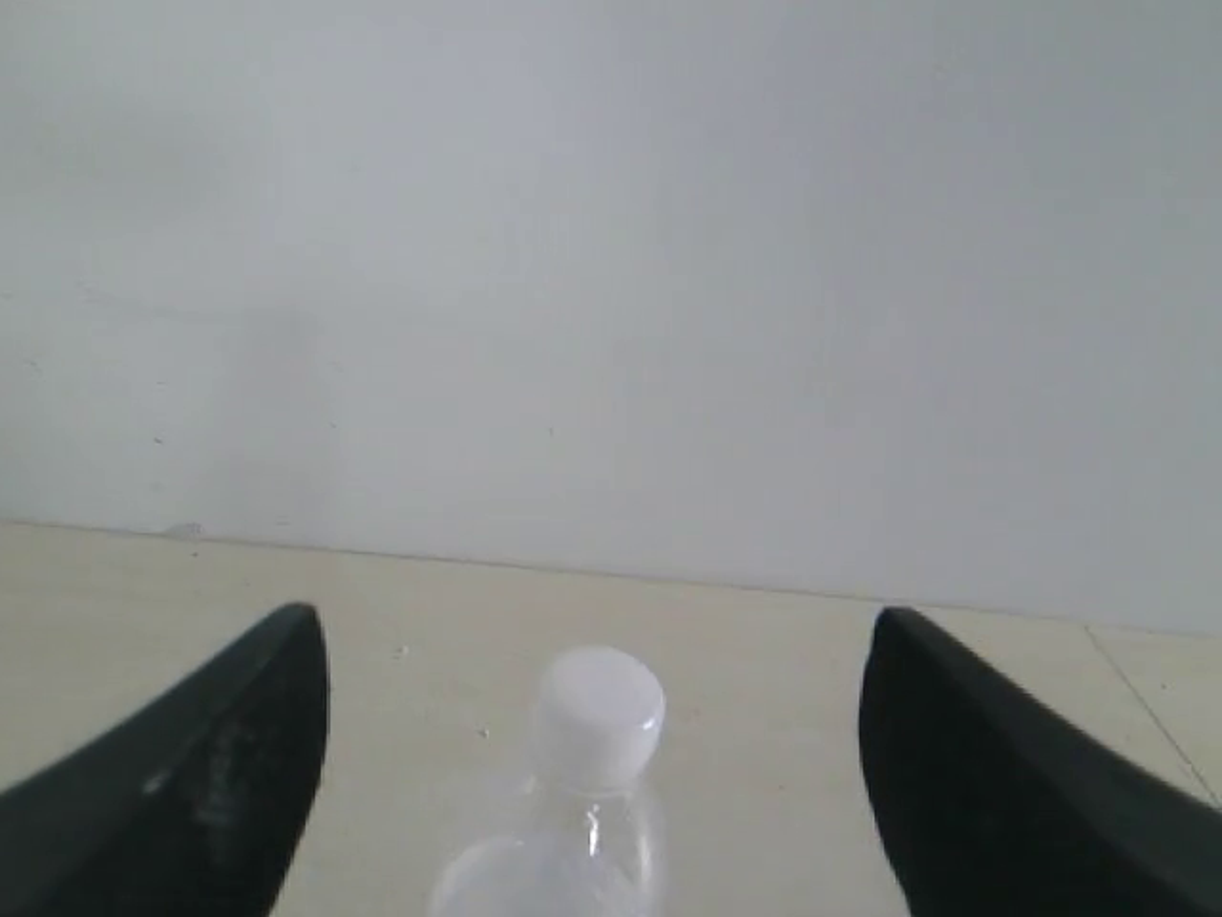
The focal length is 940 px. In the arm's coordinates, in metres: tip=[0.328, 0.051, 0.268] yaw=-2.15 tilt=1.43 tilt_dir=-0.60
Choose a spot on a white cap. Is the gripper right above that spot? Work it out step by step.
White cap: pixel (600, 711)
Spot straight below the gripper: below the picture
Gap right in the picture ≈ 0.010 m
Gap up in the picture ≈ 0.073 m
Picture right, in the arm's axes = (cos(yaw), sin(yaw)) = (cos(-2.15), sin(-2.15)) = (-0.547, -0.837)
Picture up, in the arm's axes = (-sin(yaw), cos(yaw)) = (0.837, -0.547)
Move = gap right · picture right + gap up · picture up = 0.010 · (-0.547, -0.837) + 0.073 · (0.837, -0.547) = (0.056, -0.048) m
Target = tip + move = (0.328, 0.051) + (0.056, -0.048) = (0.384, 0.003) m
Distance to move = √(0.056² + (-0.048)²) = 0.074 m
Lined up (within 0.02 m)? 0.074 ≥ 0.02, so no
